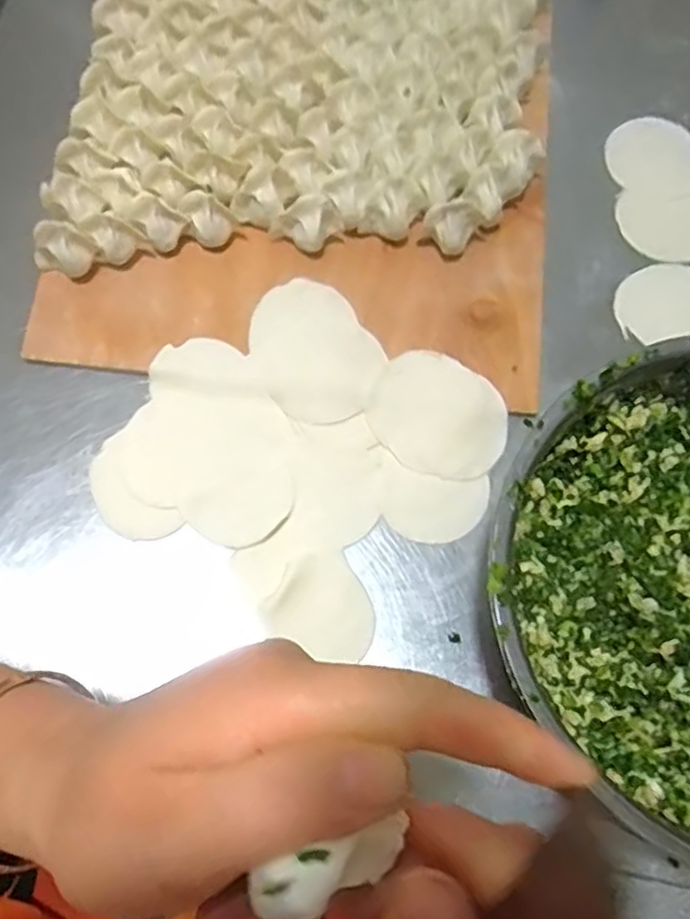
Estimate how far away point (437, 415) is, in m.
0.433
